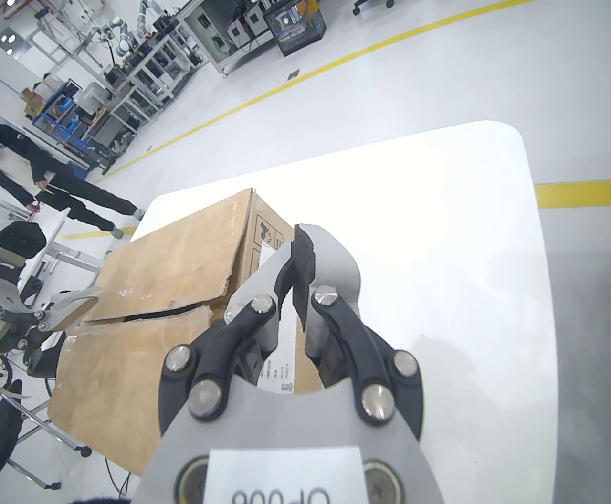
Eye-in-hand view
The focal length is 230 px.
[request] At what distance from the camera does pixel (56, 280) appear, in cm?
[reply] 296.1 cm
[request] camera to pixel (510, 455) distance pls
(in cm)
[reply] 16.3 cm
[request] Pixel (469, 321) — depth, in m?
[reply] 0.220 m
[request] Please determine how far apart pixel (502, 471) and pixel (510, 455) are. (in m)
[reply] 0.015 m
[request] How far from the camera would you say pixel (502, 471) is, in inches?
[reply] 6.3 in
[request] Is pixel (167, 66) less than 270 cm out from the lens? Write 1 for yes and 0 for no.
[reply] 0
